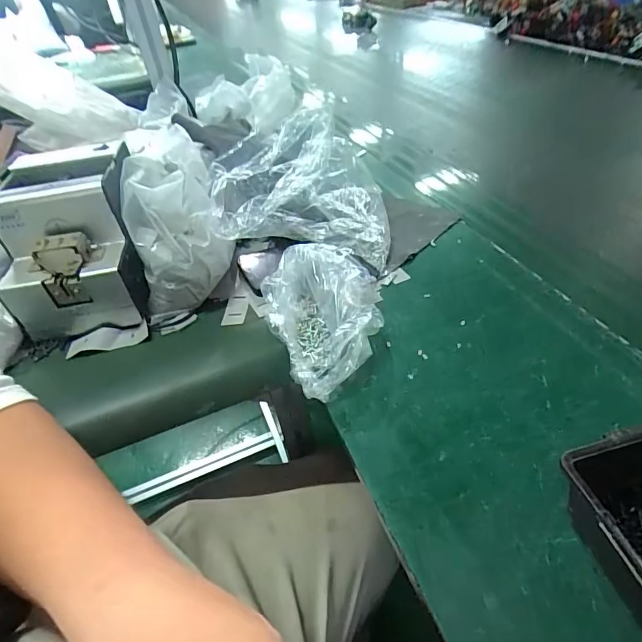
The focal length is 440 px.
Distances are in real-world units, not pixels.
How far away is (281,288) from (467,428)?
0.23 metres

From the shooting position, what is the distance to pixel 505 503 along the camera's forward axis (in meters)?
0.32

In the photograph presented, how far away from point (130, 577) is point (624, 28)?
1.60m

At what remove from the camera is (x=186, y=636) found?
0.20 m

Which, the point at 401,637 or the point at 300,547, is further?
the point at 401,637

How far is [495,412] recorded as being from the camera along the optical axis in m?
0.38

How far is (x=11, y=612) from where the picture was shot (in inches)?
11.13

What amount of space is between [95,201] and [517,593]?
0.50 meters

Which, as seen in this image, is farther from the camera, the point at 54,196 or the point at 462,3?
the point at 462,3

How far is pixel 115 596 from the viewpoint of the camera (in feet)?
0.69

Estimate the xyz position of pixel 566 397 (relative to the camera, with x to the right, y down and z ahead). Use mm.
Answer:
(212, 66, 380)

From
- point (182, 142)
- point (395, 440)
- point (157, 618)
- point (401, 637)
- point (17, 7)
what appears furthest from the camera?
point (17, 7)

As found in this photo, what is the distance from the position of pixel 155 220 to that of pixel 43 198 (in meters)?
0.12

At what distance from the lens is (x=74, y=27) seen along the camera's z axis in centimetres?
189.1

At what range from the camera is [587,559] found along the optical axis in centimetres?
28.9

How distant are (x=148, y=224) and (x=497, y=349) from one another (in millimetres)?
379

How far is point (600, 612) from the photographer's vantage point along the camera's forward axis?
0.27 metres

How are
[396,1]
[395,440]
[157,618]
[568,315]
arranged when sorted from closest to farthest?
[157,618]
[395,440]
[568,315]
[396,1]

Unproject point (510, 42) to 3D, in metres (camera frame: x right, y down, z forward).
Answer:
(0.567, -0.835, 1.310)

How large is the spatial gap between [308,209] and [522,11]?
128.8 cm

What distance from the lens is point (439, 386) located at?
40.5 centimetres

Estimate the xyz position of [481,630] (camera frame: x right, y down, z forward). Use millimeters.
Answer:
(97, 187, 268)
